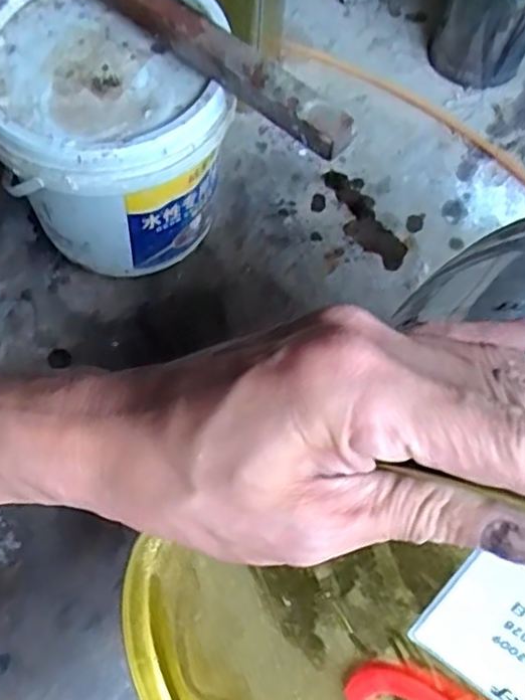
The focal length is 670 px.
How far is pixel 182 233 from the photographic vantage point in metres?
0.60

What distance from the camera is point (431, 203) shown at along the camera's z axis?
68.7 centimetres

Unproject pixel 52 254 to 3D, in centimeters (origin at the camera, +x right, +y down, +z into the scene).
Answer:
(-20.7, -9.3, 64.3)

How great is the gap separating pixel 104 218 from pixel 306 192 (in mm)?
234

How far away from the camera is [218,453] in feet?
0.55

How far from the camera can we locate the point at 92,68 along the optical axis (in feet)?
1.66

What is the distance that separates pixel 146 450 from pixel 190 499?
1.8 centimetres

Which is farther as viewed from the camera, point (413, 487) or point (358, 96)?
point (358, 96)

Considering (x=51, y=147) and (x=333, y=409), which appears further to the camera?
(x=51, y=147)

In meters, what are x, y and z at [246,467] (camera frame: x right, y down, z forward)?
(-0.004, 0.030, 0.167)

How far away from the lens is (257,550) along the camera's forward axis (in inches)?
6.95

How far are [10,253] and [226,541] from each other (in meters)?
0.54

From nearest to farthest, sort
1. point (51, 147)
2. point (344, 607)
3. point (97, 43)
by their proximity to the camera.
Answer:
point (344, 607)
point (51, 147)
point (97, 43)

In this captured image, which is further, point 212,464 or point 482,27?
point 482,27

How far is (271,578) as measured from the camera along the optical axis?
0.816 ft

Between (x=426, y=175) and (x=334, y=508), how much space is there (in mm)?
586

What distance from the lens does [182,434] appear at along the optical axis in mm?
172

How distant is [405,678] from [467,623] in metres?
0.04

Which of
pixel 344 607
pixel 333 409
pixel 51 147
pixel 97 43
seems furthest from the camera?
pixel 97 43

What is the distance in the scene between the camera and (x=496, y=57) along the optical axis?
71.1 centimetres

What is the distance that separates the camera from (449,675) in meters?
0.22

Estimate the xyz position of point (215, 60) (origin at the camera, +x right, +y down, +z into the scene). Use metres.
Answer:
(-0.034, -0.202, 0.476)

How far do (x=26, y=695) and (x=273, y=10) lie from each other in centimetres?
68.2
